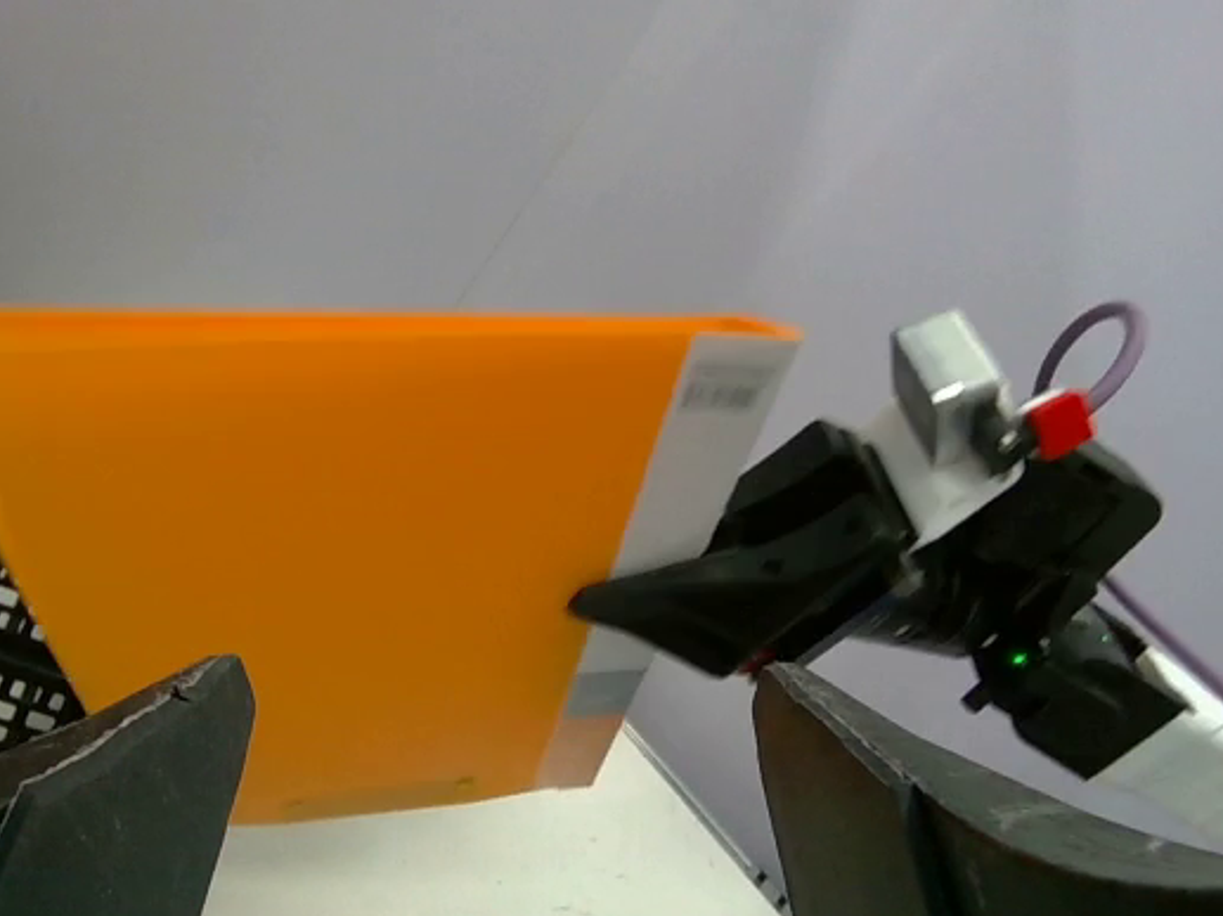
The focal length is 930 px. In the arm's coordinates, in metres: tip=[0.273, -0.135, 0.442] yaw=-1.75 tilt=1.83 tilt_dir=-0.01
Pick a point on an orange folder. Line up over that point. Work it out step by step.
Orange folder: at (367, 507)
Where the gripper would land: below the picture
Error right in the picture ≈ -0.012 m
Error up in the picture ≈ 0.160 m
Picture right, in the arm's axes = (cos(yaw), sin(yaw)) = (cos(-1.75), sin(-1.75)) = (-0.178, -0.984)
Picture up, in the arm's axes = (-sin(yaw), cos(yaw)) = (0.984, -0.178)
Move = error right × picture right + error up × picture up = -0.012 × (-0.178, -0.984) + 0.160 × (0.984, -0.178) = (0.160, -0.017) m
Target = tip + move = (0.273, -0.135) + (0.160, -0.017) = (0.433, -0.152) m
Length of the move = √(0.160² + (-0.017)²) = 0.161 m
Lined up already (within 0.02 m)? 0.161 ≥ 0.02, so no
